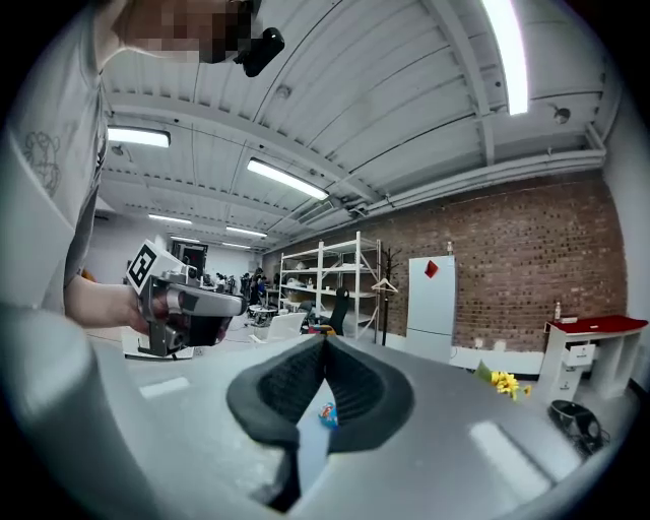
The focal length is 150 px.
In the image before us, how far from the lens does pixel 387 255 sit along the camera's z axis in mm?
2204

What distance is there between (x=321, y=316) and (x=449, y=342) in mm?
2058

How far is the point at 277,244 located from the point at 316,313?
11.830 ft

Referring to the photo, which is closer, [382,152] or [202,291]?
[202,291]

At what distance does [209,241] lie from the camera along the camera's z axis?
194.78 inches

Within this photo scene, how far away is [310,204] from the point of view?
331.3 cm

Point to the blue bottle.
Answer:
(328, 414)

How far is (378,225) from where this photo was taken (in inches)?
114.34

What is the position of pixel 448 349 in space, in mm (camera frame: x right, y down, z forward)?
(1296, 980, 1260)

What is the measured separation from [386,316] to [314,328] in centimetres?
107.0

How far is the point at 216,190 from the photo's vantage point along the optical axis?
8.640ft

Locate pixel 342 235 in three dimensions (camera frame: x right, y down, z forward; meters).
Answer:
(0.345, -0.584, 3.640)

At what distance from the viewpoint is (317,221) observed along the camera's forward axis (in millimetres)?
3615

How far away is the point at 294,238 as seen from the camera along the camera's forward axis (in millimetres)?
5291

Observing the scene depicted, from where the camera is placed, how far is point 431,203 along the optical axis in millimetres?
2137

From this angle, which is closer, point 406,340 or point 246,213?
point 406,340

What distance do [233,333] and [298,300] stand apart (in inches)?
69.09

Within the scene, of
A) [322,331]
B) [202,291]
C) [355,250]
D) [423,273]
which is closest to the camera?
[202,291]
